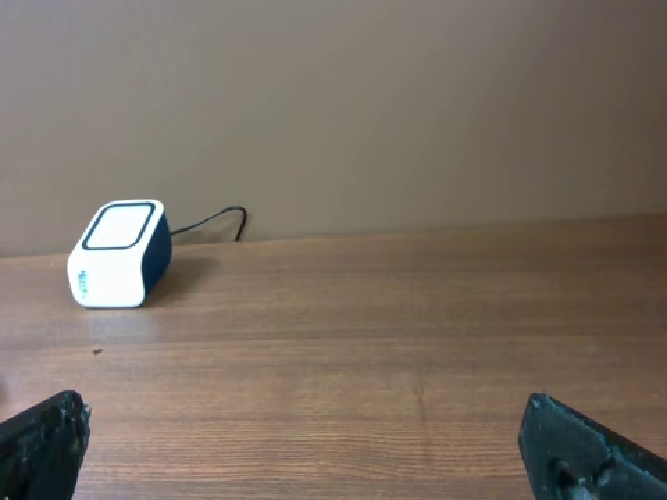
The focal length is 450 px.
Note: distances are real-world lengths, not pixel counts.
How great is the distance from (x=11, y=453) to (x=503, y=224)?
648mm

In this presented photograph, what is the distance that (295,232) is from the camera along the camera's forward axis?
0.65 metres

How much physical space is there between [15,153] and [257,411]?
51.8 centimetres

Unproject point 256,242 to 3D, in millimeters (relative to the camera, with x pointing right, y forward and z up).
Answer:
(-110, 634, 11)

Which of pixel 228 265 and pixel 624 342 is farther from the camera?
pixel 228 265

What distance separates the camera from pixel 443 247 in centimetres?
58.7

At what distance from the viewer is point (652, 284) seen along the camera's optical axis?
0.48m

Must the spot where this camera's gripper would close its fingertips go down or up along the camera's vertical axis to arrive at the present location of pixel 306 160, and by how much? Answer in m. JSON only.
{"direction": "up", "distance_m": 0.154}

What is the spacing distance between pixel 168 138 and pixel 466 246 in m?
0.41

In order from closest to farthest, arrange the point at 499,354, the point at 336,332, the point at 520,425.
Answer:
the point at 520,425 < the point at 499,354 < the point at 336,332

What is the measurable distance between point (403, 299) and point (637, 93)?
39.4cm

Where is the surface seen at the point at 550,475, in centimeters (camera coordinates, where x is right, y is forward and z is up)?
(4.1, 8.7, -4.2)

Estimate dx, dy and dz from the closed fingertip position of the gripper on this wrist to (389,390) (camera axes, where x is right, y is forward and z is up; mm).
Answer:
(51, 267, -77)

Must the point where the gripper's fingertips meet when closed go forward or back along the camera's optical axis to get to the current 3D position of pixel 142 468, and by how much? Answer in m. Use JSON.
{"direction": "forward", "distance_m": 0.208}

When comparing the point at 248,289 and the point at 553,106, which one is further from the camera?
the point at 553,106

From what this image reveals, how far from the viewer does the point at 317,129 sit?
0.58 metres

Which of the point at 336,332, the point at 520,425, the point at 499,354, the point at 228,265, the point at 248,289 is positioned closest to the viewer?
the point at 520,425

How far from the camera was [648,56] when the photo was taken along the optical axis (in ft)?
1.81

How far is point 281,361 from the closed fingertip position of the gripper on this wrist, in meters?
0.31

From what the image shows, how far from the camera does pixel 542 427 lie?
90mm

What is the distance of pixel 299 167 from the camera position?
604 mm

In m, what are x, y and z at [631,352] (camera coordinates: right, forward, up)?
(0.249, 0.392, -0.086)

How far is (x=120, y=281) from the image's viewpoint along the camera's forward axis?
1.568ft

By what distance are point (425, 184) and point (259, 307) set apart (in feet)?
0.94

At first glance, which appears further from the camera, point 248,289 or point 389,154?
point 389,154

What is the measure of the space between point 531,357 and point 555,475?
0.33 meters

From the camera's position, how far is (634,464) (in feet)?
0.22
